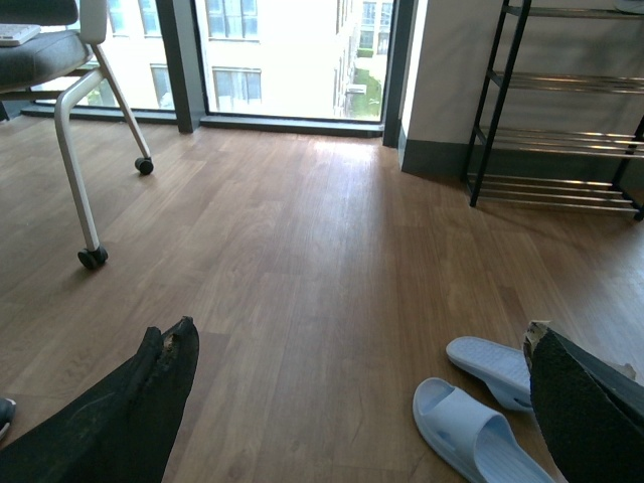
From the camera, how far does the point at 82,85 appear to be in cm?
86.8

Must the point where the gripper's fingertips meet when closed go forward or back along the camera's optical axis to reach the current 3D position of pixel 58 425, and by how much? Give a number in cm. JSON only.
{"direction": "back", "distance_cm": 3.8}

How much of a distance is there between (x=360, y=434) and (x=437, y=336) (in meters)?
0.253

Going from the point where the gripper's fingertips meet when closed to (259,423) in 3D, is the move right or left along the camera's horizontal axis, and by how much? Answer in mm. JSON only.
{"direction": "left", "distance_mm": 105}

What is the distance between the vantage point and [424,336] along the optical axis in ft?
2.508

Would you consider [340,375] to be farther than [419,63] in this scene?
No

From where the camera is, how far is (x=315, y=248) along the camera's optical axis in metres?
1.014

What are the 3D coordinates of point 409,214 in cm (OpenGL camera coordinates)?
(25.6, 9.2, -117.1)

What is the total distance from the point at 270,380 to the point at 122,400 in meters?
0.644

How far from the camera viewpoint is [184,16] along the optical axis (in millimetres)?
1582

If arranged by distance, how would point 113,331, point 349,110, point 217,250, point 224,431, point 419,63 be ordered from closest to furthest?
point 224,431 < point 113,331 < point 217,250 < point 419,63 < point 349,110

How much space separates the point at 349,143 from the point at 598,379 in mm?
1703

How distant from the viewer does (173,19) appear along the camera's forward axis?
1.519m

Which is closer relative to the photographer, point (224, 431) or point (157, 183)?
point (224, 431)

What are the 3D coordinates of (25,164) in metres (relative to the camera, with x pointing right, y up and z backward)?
(-1.105, 0.306, -1.485)

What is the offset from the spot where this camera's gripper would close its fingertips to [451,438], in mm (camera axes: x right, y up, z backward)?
(168, -240, -440)

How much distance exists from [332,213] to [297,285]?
0.346 metres

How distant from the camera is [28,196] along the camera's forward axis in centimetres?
125.9

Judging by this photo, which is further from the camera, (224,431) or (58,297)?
(58,297)

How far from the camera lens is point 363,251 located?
3.283 feet

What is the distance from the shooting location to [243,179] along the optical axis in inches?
54.35

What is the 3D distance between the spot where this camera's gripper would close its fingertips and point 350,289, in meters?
0.782

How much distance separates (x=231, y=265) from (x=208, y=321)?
189 millimetres

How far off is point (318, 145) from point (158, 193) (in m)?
0.694

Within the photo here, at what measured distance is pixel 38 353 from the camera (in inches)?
28.44

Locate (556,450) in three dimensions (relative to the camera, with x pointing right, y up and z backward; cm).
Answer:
(5.1, -4.4, -8.6)

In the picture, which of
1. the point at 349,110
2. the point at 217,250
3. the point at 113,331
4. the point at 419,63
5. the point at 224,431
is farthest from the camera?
the point at 349,110
